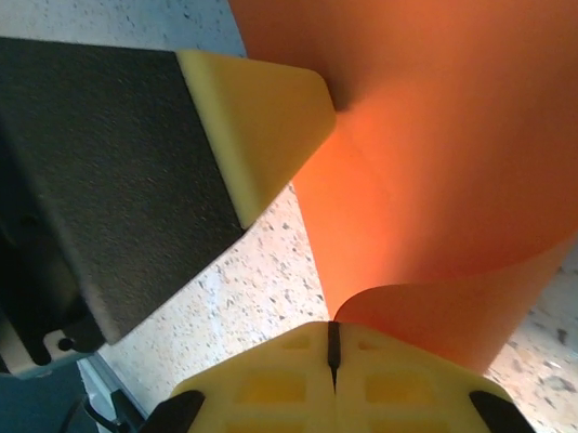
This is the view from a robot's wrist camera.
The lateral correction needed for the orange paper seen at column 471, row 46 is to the right.
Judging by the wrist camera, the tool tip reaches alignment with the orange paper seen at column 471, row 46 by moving up.
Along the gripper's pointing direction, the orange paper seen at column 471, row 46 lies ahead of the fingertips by 2 centimeters.
